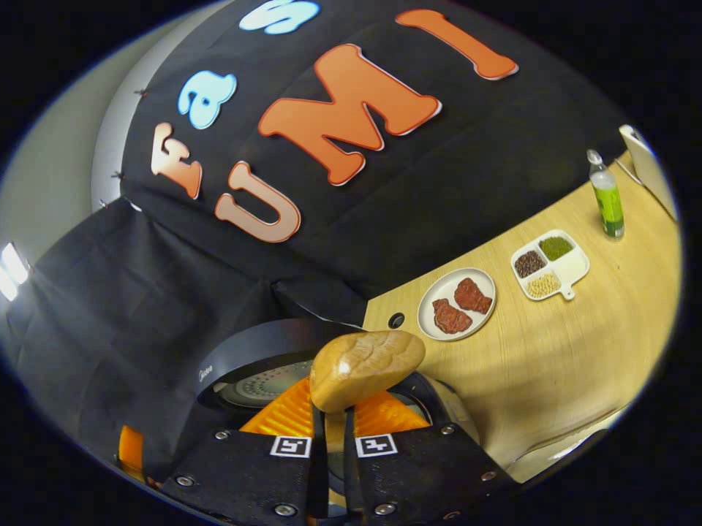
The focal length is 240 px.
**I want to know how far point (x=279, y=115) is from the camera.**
about 438 mm

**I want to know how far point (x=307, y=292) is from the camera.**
about 937 mm

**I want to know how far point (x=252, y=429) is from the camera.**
about 67 mm

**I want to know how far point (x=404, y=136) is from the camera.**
about 455 mm

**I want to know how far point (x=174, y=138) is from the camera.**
about 468 mm

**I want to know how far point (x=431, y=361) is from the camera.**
about 462 mm

